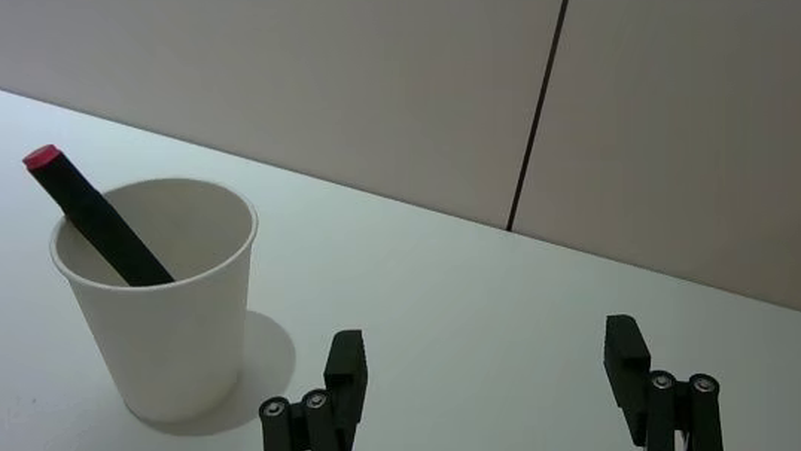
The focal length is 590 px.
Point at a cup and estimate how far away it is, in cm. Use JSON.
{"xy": [154, 316], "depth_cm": 25.9}
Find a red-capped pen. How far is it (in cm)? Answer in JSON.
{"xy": [88, 209], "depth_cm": 27.5}
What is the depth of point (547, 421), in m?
0.362
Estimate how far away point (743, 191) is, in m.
0.443
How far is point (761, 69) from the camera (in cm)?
39.4
